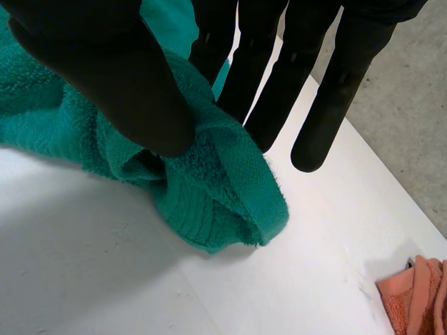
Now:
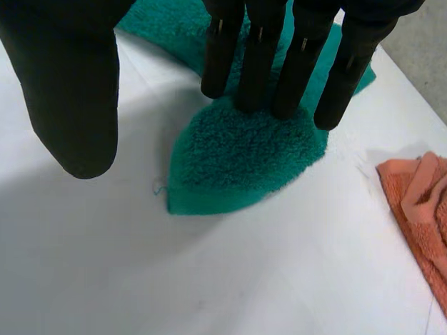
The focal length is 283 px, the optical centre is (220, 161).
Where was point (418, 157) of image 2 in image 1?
[410, 261]
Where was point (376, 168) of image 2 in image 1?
[376, 284]
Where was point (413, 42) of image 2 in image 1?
[388, 134]
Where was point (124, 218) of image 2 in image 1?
out of view
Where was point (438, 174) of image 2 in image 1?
[434, 287]
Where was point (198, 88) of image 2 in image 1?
hidden
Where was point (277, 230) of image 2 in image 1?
out of view
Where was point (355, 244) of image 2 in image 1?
out of view
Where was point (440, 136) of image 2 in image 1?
[420, 226]
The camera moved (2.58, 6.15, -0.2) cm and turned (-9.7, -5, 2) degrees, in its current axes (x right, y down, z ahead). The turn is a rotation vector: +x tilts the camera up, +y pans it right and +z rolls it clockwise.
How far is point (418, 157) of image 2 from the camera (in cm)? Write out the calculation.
In image 1: (410, 261)
Lens distortion: small
Corrected for the turn = (410, 261) rotated by (9.7, 5, -2) degrees = (441, 207)
Shift in y = 207 - 157 = 50 px
Pixels from centre = 207 - 161 = 46 px
Depth = (focal length * move down - pixels from centre * move ahead) / shift = (283 * 6.15 - 46 * (-0.2)) / 50 = (1740.45 - (-9.2)) / 50 = 1749.65 / 50 = 35.0 cm
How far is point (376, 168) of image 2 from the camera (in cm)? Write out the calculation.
In image 1: (376, 284)
Lens distortion: small
Corrected for the turn = (376, 284) rotated by (9.7, 5, -2) degrees = (403, 230)
Shift in y = 230 - 168 = 62 px
Pixels from centre = 230 - 161 = 69 px
Depth = (focal length * move down - pixels from centre * move ahead) / shift = (283 * 6.15 - 69 * (-0.2)) / 62 = (1740.45 - (-13.8)) / 62 = 1754.25 / 62 = 28.3 cm
